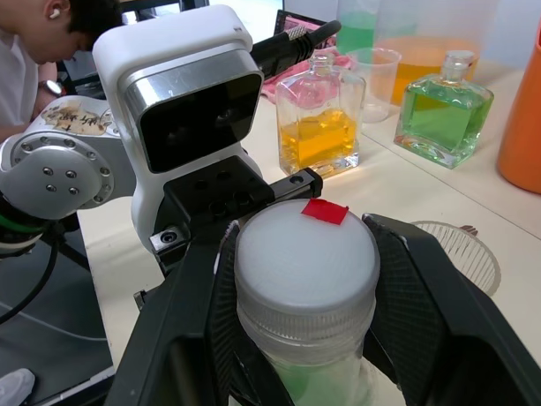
Next: the surface at (424, 214) or the cap at (305, 266), which is closer to the camera?
=> the cap at (305, 266)
Nearer to camera: the surface at (340, 113), or the surface at (393, 150)?
=> the surface at (340, 113)
Compared with the surface at (348, 274), is the surface at (141, 207) farther from the camera?
=> yes
How far from the camera would you say the surface at (87, 166) is?
=> 197mm
I'd like the distance from the camera to the surface at (362, 84).
=> 391mm
